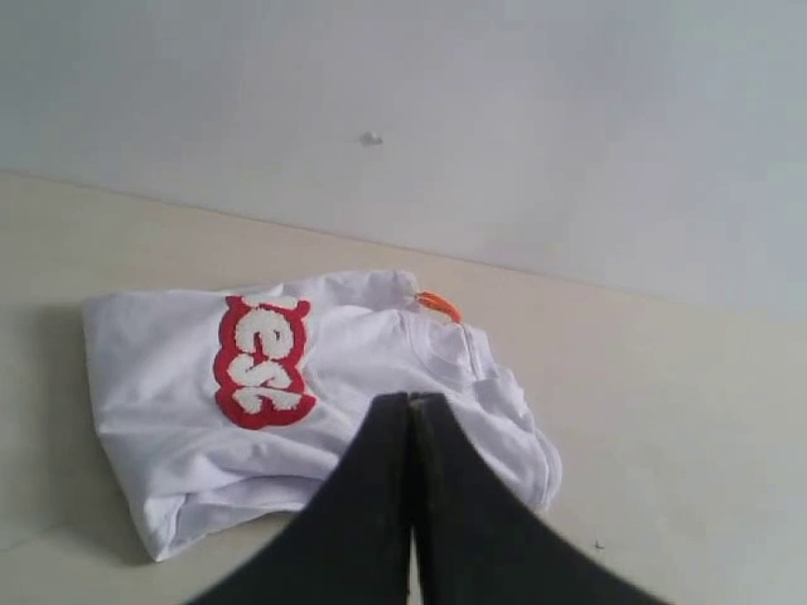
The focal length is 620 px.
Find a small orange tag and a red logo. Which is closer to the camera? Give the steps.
Small orange tag: at (433, 301), depth ≈ 58.9 cm
Red logo: at (261, 330), depth ≈ 48.3 cm
Comparison: 48.3 < 58.9
Answer: red logo
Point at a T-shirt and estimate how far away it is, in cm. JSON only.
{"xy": [233, 396], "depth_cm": 42.1}
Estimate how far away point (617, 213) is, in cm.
76.9
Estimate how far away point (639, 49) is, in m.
0.64
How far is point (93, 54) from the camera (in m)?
0.56
